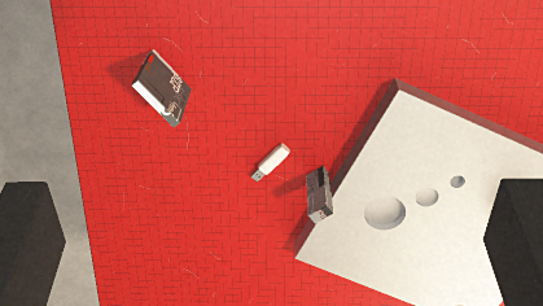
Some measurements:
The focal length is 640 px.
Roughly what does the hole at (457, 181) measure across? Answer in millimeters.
13 mm.

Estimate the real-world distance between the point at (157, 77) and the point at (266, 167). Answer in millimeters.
137 mm.

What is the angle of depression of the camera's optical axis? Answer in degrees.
59 deg.

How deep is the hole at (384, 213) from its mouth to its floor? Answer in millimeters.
9 mm.

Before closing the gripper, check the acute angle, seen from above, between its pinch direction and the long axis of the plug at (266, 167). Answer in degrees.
47 deg.

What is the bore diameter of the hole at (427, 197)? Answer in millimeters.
21 mm.

